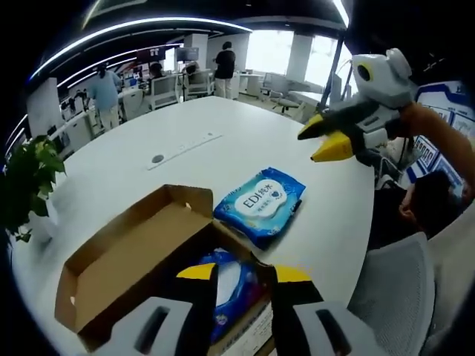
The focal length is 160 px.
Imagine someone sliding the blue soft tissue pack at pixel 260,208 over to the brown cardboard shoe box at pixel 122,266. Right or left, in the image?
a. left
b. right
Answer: a. left
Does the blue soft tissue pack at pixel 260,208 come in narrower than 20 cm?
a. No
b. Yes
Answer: b. Yes
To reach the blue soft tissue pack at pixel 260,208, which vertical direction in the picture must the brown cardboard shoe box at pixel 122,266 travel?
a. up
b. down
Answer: a. up
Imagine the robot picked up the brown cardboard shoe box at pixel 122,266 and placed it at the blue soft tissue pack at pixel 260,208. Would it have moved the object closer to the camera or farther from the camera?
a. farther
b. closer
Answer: a. farther
